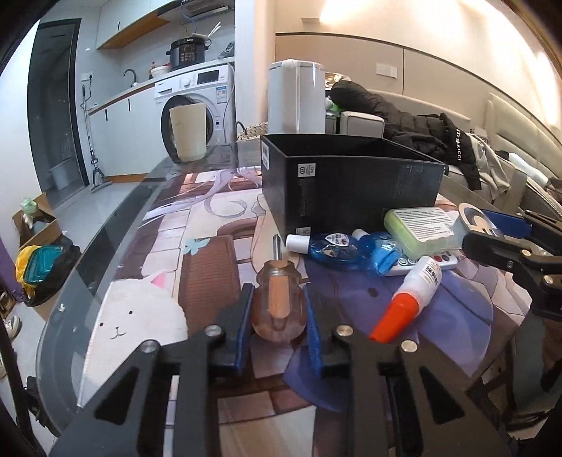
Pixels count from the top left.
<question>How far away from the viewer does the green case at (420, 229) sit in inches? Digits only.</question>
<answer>6.0</answer>
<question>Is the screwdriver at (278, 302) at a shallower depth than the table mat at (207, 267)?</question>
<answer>Yes</answer>
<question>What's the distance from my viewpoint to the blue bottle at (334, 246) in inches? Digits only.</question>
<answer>5.9</answer>
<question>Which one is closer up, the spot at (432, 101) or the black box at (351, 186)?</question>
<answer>black box at (351, 186)</answer>
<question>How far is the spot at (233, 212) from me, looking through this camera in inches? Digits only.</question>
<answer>8.9</answer>
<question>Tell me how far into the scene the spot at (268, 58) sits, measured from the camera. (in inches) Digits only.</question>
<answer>45.6</answer>
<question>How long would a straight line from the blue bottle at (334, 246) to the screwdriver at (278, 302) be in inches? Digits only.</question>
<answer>2.6</answer>
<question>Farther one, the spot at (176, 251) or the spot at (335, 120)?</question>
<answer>spot at (335, 120)</answer>
